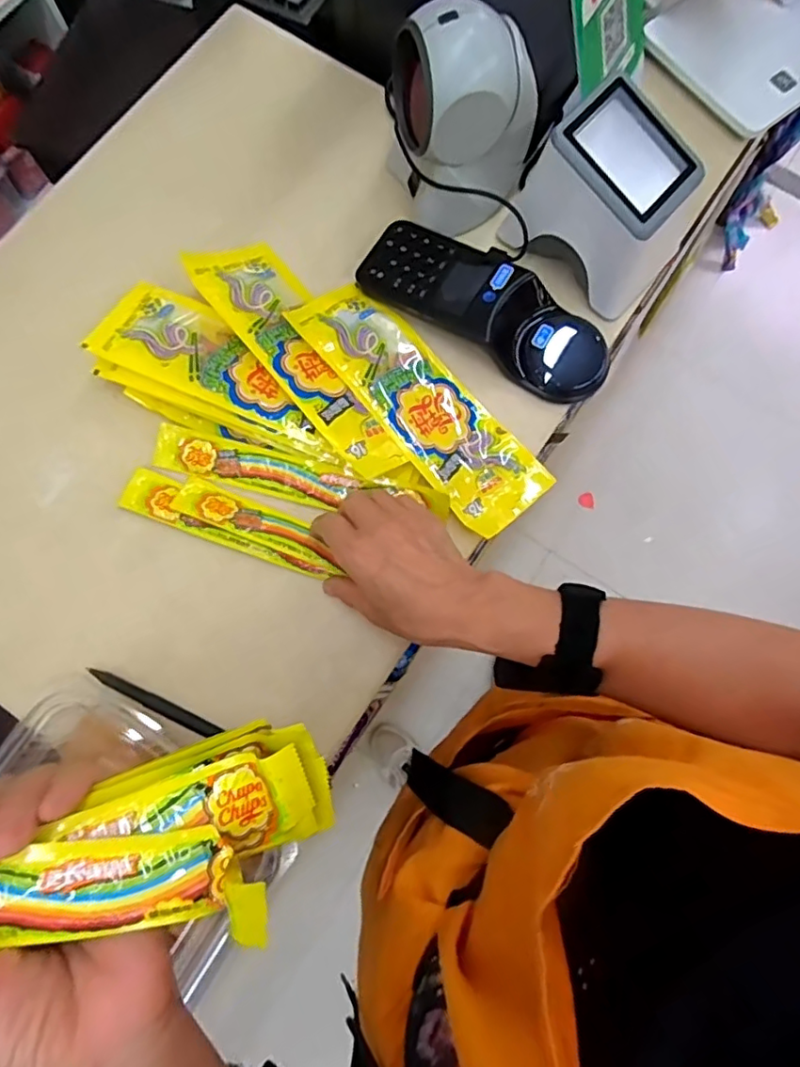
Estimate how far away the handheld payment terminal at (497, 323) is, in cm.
48.7
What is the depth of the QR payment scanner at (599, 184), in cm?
46.1
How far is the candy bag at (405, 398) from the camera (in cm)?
46.9
